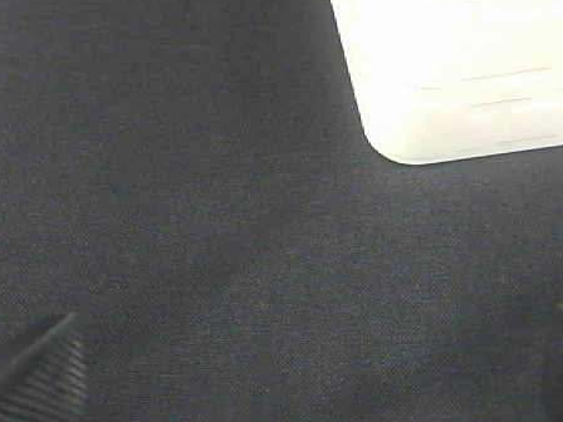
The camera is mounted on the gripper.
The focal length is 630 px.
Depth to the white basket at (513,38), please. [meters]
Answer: 0.298 meters
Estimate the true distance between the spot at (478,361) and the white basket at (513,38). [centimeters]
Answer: 16.9 centimeters
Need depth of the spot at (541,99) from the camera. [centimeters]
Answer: 34.6 centimeters
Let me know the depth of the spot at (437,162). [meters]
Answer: 0.406 meters
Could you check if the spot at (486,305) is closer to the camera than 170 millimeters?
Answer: no
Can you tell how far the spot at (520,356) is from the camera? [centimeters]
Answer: 33.7 centimeters
